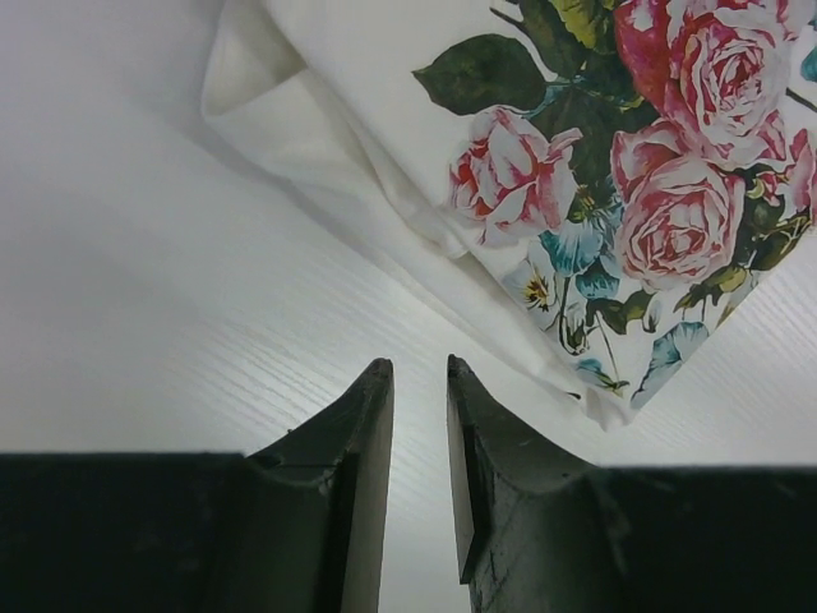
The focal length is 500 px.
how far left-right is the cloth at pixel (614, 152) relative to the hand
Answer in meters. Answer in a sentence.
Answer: Relative to the jaws, the side-to-side position of the cloth at pixel (614, 152) is 0.079 meters to the right.
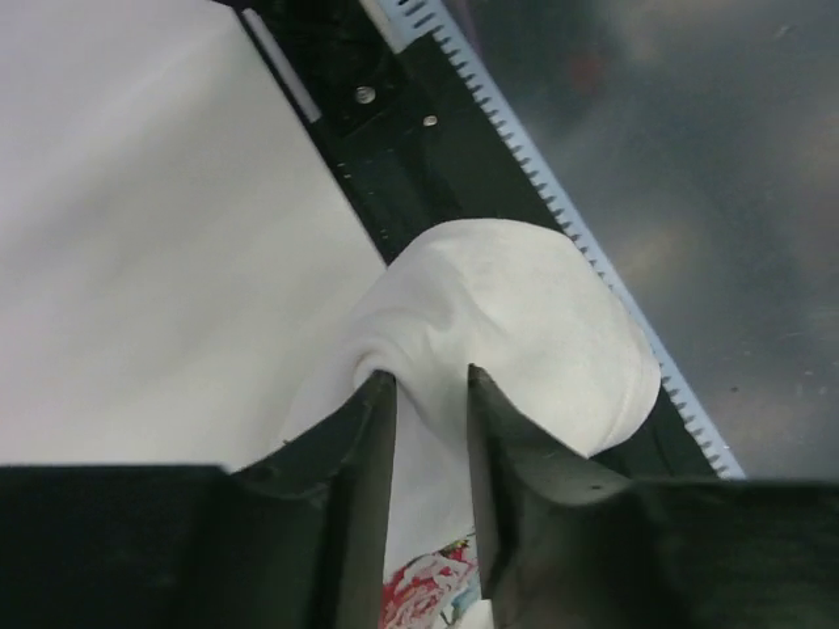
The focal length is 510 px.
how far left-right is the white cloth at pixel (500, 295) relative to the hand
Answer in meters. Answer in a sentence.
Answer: Relative to the jaws, the side-to-side position of the white cloth at pixel (500, 295) is 0.023 meters to the right.
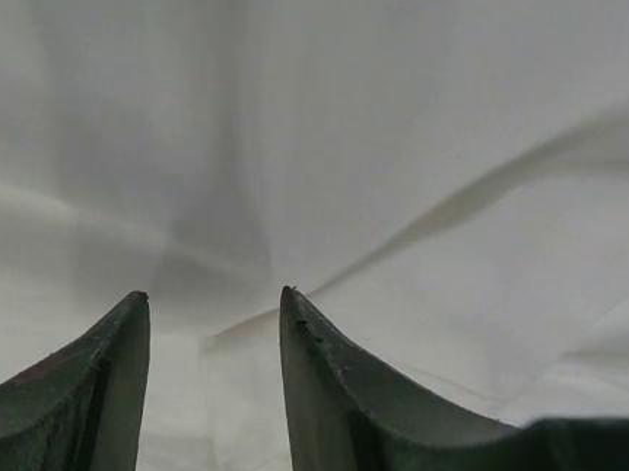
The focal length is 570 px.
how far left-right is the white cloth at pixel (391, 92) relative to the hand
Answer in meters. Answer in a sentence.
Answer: Relative to the jaws, the side-to-side position of the white cloth at pixel (391, 92) is 0.046 meters to the right.
